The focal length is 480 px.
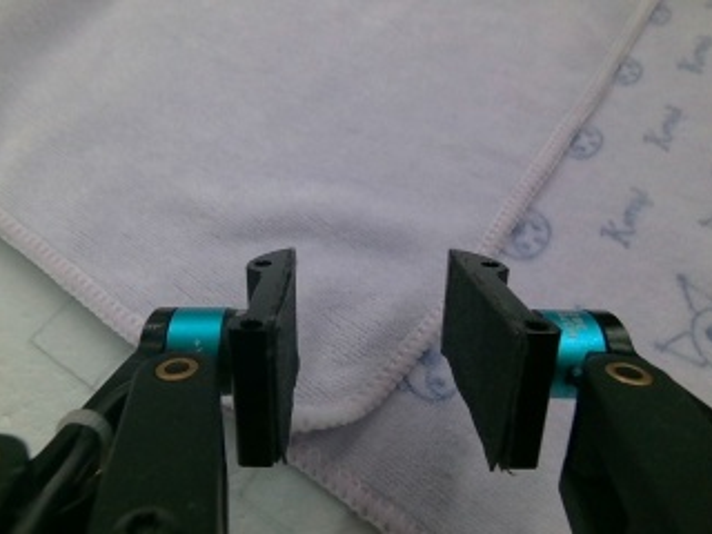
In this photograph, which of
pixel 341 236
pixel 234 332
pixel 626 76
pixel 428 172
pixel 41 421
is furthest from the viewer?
pixel 626 76

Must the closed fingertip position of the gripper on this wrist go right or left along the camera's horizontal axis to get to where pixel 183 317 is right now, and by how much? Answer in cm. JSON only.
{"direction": "left", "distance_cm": 3.2}

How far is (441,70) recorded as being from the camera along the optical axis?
0.198 m

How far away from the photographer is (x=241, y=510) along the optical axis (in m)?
0.108

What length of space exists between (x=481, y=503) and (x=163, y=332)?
8.3 cm

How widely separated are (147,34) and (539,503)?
0.207 m

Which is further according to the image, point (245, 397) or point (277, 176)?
point (277, 176)

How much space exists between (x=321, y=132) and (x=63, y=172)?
8.8cm

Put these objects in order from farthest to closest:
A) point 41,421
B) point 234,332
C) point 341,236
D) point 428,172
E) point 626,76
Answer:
1. point 626,76
2. point 428,172
3. point 341,236
4. point 41,421
5. point 234,332

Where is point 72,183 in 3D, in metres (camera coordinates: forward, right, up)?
(0.149, -0.091, 0.027)

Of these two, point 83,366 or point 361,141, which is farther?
point 361,141

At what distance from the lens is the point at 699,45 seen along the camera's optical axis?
0.225 m

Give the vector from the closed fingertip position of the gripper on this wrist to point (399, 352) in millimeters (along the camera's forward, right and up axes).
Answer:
(2, 8, -13)

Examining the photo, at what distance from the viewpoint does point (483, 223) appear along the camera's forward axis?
160 millimetres

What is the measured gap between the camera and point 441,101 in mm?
190

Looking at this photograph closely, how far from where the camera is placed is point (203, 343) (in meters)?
0.078

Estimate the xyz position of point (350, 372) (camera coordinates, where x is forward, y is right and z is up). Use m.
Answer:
(0.111, -0.001, -0.024)

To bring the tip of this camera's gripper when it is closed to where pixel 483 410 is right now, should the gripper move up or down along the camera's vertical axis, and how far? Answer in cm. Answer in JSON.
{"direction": "down", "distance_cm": 1.7}

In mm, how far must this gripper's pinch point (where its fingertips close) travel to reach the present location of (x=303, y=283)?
25

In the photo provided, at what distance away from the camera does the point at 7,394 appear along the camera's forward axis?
0.116 m

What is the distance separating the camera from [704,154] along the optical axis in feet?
0.610

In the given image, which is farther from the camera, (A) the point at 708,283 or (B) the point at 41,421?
(A) the point at 708,283

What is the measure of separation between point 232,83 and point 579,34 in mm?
154

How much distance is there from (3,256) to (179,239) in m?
0.054

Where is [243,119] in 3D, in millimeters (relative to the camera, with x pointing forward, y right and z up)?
(174, -41, 54)

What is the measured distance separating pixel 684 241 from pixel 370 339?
0.114 m

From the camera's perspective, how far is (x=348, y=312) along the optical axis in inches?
4.92
